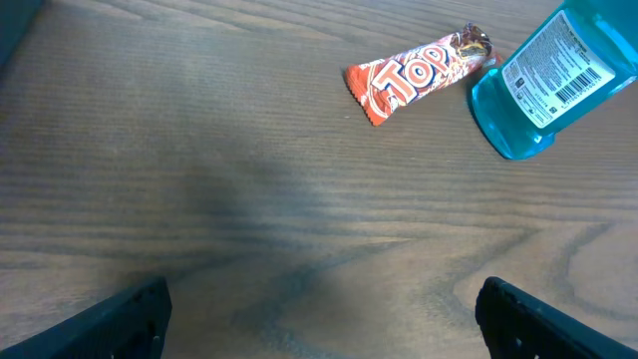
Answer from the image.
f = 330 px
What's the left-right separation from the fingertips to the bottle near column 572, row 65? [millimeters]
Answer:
right: 163 mm
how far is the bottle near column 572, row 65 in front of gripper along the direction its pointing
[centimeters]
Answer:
around 14.8 cm
